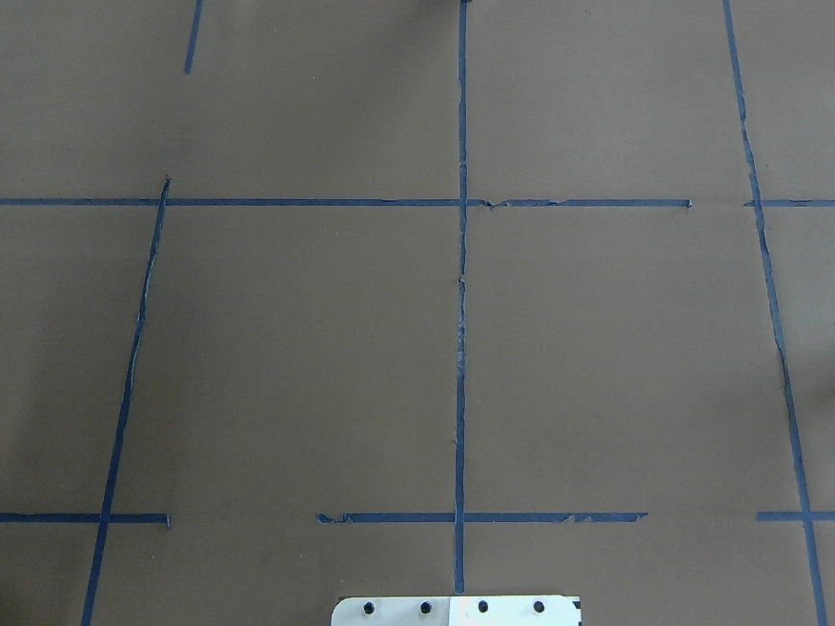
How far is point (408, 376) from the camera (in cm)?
81.5
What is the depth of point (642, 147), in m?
0.934
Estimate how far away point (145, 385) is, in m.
0.807
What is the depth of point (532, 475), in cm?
77.4
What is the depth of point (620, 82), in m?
0.975
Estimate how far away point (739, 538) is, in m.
0.754
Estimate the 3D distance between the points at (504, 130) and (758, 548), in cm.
61.4
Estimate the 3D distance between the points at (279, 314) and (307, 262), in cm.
7.6
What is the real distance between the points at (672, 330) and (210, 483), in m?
0.583
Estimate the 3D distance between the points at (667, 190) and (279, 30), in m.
0.612
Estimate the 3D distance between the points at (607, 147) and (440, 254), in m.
0.283
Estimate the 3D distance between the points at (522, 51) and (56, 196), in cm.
67.9
